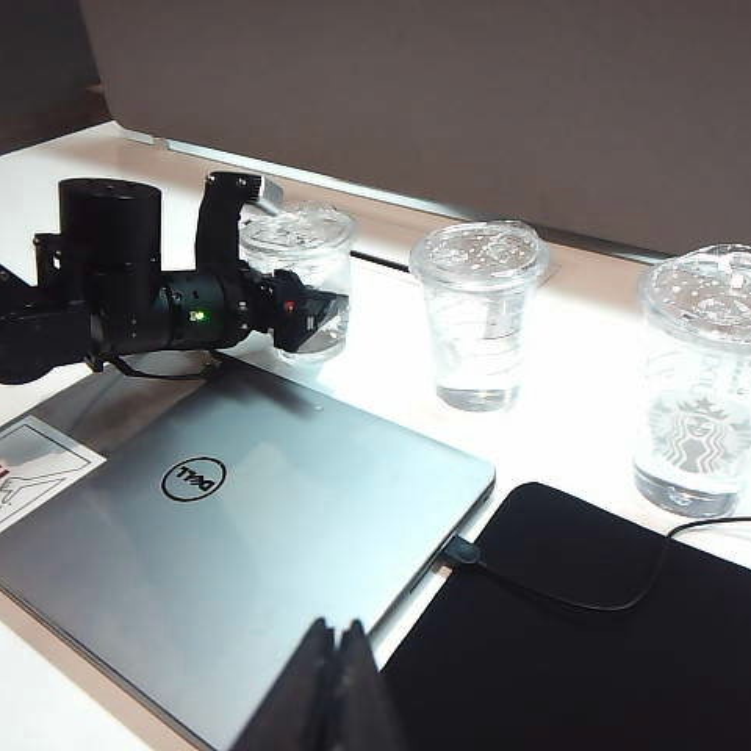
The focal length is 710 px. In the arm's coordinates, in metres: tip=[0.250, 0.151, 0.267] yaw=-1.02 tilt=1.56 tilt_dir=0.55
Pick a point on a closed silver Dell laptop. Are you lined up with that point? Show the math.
Closed silver Dell laptop: at (249, 538)
Going straight down, the gripper lands: below the picture
Error right in the picture ≈ -0.092 m
Error up in the picture ≈ 0.238 m
Picture right, in the arm's axes = (cos(yaw), sin(yaw)) = (cos(-1.02), sin(-1.02)) = (0.523, -0.852)
Picture up, in the arm's axes = (-sin(yaw), cos(yaw)) = (0.852, 0.523)
Move = error right * picture right + error up * picture up = -0.092 * (0.523, -0.852) + 0.238 * (0.852, 0.523) = (0.155, 0.203) m
New position = tip + move = (0.250, 0.151) + (0.155, 0.203) = (0.405, 0.354) m
Length of the move = sqrt(0.155^2 + 0.203^2) = 0.255 m
Lined up (within 0.02 m)? 0.255 >= 0.02, so no
